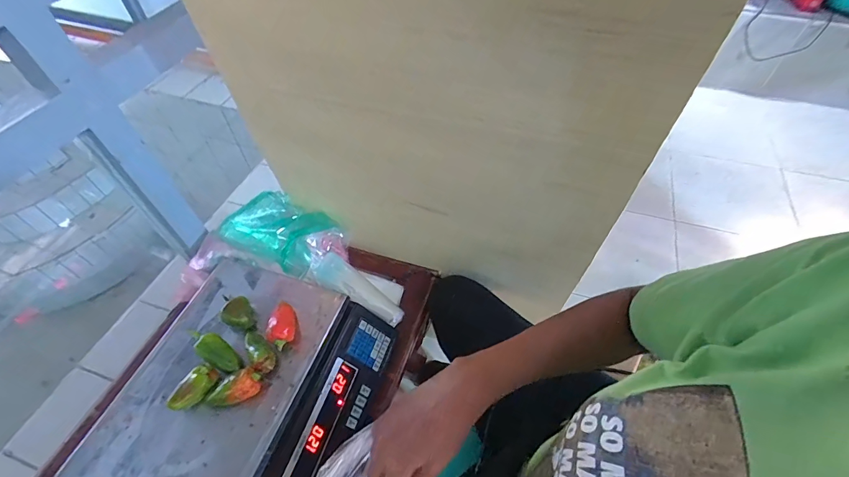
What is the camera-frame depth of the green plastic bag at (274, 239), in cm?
72.7
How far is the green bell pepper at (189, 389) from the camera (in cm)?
51.2
